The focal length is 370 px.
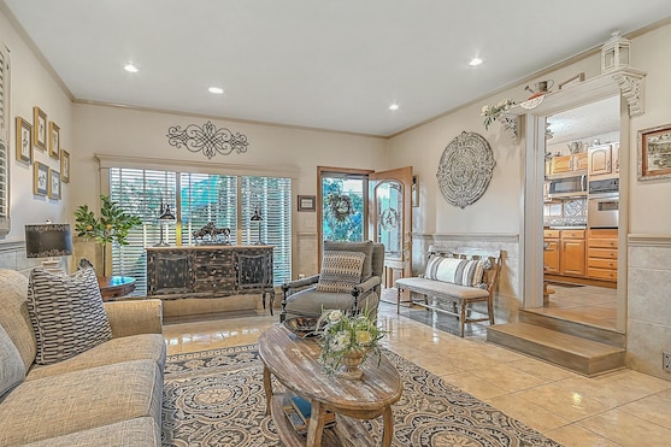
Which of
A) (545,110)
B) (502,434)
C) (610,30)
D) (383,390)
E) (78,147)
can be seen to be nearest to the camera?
(383,390)

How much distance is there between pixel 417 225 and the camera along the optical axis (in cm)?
552

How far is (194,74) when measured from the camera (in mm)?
3652

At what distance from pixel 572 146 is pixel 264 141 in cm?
566

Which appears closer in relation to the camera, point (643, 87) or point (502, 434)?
point (502, 434)

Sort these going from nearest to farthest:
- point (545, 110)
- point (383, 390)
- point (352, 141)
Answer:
point (383, 390) → point (545, 110) → point (352, 141)

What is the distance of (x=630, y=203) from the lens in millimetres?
3010

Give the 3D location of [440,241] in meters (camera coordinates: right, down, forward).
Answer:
(1.44, 0.25, 5.06)

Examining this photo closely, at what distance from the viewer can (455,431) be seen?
2048 millimetres

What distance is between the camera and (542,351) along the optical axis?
3.18m

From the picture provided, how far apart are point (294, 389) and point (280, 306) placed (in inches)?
152

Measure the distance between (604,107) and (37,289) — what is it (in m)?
6.17

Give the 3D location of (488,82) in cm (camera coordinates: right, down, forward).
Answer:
(163, -150, 394)

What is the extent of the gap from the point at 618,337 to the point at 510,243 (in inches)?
52.2

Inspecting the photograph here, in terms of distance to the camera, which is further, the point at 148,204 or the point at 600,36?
the point at 148,204

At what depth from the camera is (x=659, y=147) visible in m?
2.83

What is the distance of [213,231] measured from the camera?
189 inches

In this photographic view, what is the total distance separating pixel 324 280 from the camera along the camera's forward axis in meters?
4.00

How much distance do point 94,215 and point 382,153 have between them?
4.27 metres

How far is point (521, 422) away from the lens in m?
2.15

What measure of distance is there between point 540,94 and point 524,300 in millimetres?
2088

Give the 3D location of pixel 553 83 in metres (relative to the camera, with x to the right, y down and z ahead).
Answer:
(2.11, -1.35, 3.58)
